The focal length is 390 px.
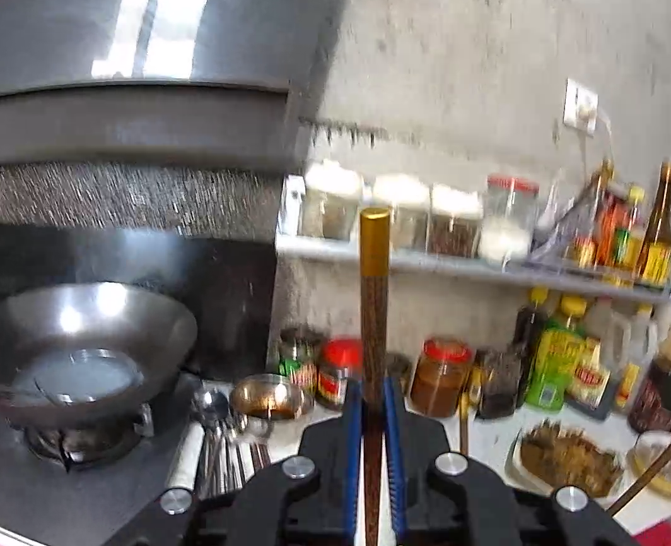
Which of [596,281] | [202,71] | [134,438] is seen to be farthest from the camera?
[596,281]

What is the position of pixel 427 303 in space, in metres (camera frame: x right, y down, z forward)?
(0.162, 0.053, 0.674)

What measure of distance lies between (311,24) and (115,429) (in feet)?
2.044

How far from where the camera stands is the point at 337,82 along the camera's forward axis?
1.867 ft

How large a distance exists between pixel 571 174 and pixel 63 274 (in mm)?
976

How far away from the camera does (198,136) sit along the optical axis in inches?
20.99

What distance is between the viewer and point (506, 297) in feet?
2.262

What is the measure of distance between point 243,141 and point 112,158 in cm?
22.0

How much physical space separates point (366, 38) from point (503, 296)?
0.525 m

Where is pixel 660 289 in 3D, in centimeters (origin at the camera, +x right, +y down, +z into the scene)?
(66.3, 2.2, 59.2)

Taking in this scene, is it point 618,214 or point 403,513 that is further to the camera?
point 618,214

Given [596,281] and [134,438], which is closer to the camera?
[134,438]

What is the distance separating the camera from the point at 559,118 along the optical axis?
0.615 m

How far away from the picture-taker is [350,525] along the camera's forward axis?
0.064 meters

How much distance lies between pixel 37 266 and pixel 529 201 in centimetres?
86.7

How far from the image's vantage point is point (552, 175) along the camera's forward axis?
2.106 feet

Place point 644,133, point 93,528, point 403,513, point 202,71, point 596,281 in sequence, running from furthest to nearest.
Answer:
point 644,133
point 596,281
point 202,71
point 93,528
point 403,513

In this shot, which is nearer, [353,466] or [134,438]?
[353,466]

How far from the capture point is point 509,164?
0.630 metres

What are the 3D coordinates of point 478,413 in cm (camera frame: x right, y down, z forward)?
(26.3, 26.0, 65.4)

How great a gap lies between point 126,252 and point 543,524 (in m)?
0.671

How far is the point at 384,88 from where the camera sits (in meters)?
0.578

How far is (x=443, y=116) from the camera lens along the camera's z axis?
59.9 cm
